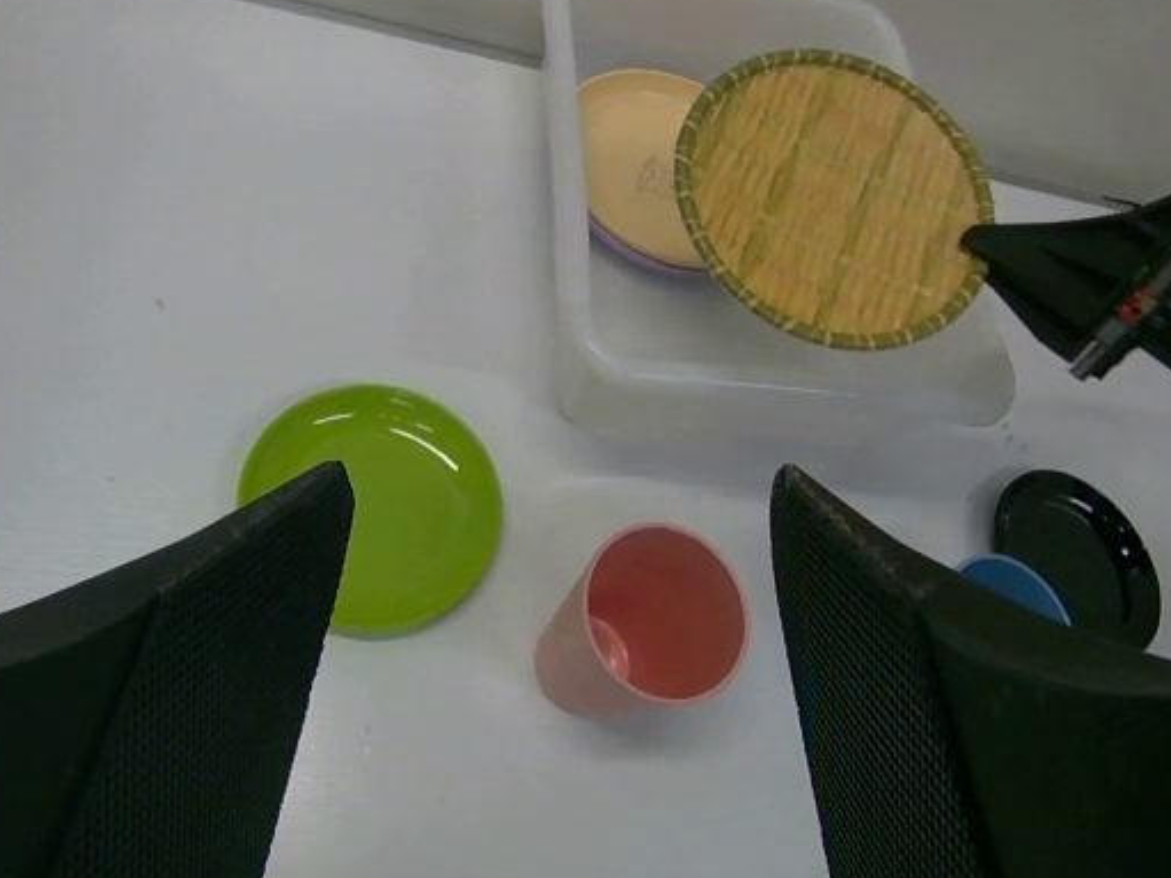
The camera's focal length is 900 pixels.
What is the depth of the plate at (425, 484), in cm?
53.6
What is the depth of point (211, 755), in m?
0.098
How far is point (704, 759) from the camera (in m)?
0.530
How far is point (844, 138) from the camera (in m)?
0.493
